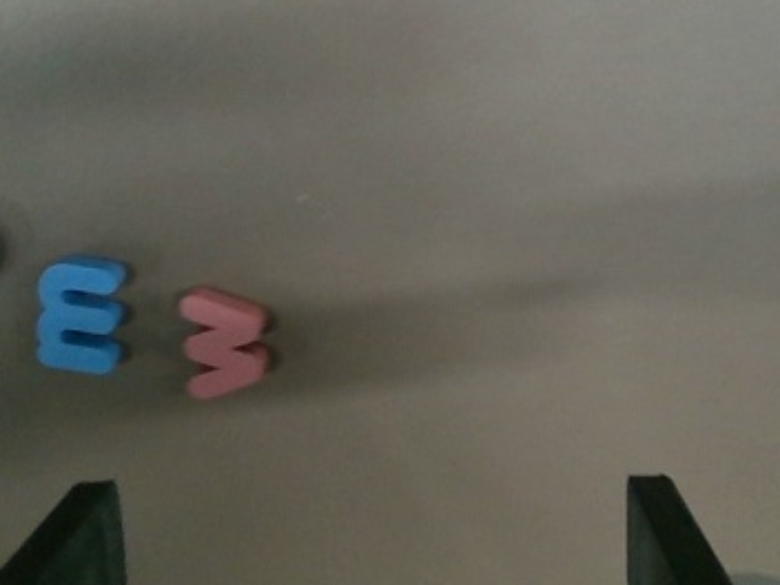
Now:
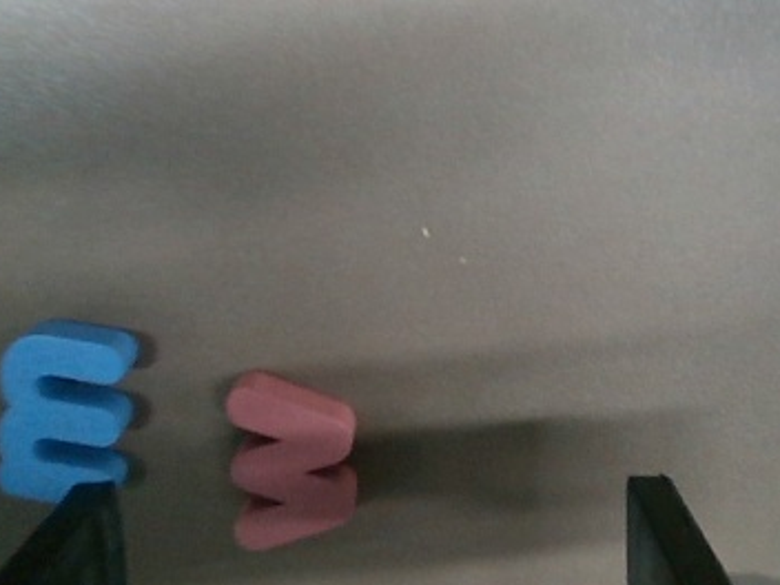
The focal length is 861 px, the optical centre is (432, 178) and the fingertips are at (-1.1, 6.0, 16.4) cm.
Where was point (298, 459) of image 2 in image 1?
[227, 340]
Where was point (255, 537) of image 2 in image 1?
[201, 390]
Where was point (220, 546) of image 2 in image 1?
[177, 395]
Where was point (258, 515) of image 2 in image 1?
[201, 376]
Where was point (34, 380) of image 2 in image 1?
[59, 292]
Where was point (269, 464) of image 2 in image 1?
[208, 343]
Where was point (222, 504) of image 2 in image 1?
[179, 368]
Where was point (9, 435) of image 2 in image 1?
[45, 327]
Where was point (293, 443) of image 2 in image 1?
[223, 330]
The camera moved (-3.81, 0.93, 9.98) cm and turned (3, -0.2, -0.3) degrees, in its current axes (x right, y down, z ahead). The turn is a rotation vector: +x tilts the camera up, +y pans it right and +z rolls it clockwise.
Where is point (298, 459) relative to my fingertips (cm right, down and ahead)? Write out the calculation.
In image 1: (227, 340)
Lens distortion: small
With the camera's turn undone = (227, 340) rotated by (-3, 0.2, 0.3) degrees = (227, 386)
Shift in y = 386 - 459 = -73 px
Pixels from centre = 386 - 178 = 208 px
Depth = (focal length × move down - pixels from centre × move ahead) / shift = (861 × 0.93 - 208 × 9.98) / (-73) = (800.73 - 2075.84) / (-73) = -1275.11 / (-73) = 17.5 cm
Right of the camera = (x - centre x) × depth / focal length = (298 - 432) × 17.5 / 861 = -2.7 cm
Down from the camera = (y - centre y) × depth / focal length = (459 - 178) × 17.5 / 861 = 5.7 cm
Offset = (right, down, depth) - fingertips = (-2.7, 5.7, 17.5) - (-1.1, 6.0, 16.4) = (-1.6, -0.3, 1.1) cm
If I closed now, would that point be between the fingertips? maybe
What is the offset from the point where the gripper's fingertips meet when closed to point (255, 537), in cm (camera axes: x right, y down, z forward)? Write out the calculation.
In image 1: (201, 390)
Lens distortion: small
With the camera's turn undone = (201, 390) rotated by (-3, 0.2, 0.3) degrees = (200, 437)
Shift in y = 437 - 537 = -100 px
Pixels from centre = 437 - 178 = 259 px
Depth = (focal length × move down - pixels from centre × move ahead) / shift = (861 × 0.93 - 259 × 9.98) / (-100) = (800.73 - 2584.82) / (-100) = -1784.09 / (-100) = 17.8 cm
Right of the camera = (x - centre x) × depth / focal length = (255 - 432) × 17.8 / 861 = -3.7 cm
Down from the camera = (y - centre y) × depth / focal length = (537 - 178) × 17.8 / 861 = 7.4 cm
Offset = (right, down, depth) - fingertips = (-3.7, 7.4, 17.8) - (-1.1, 6.0, 16.4) = (-2.6, 1.4, 1.4) cm
If I closed now, would that point be between the fingertips? maybe
